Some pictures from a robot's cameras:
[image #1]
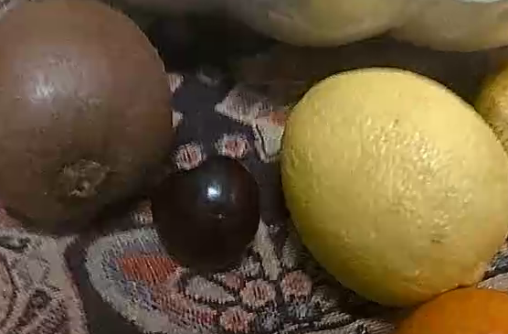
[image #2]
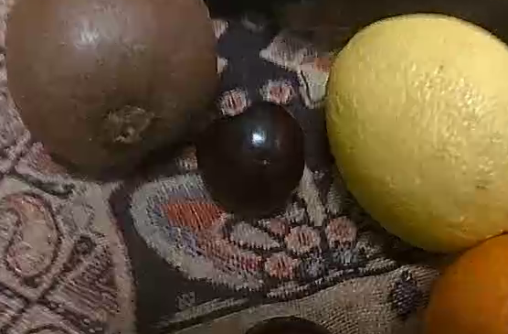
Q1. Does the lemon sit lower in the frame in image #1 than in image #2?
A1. yes

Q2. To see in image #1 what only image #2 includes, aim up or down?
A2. down

